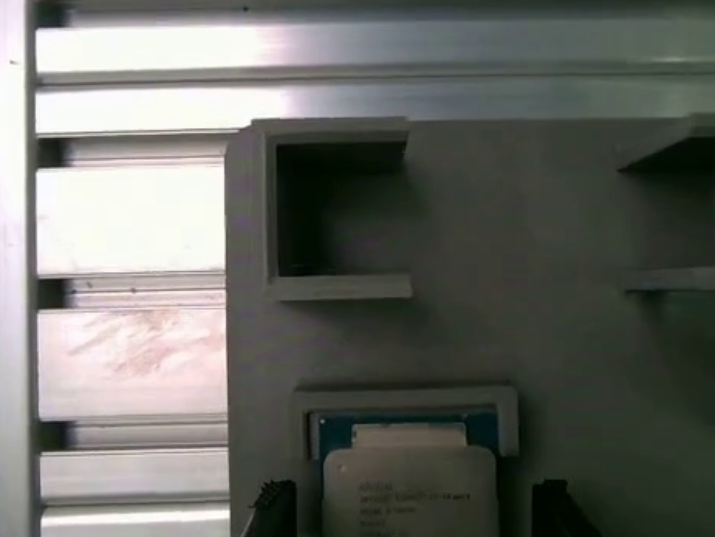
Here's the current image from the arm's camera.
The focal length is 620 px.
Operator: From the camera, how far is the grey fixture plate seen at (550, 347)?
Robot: Approximately 16.6 cm
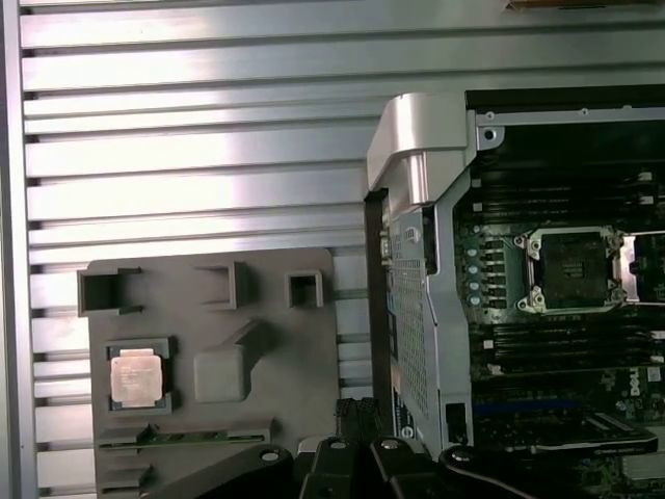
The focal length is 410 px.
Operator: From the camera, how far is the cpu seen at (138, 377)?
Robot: Approximately 34.7 cm
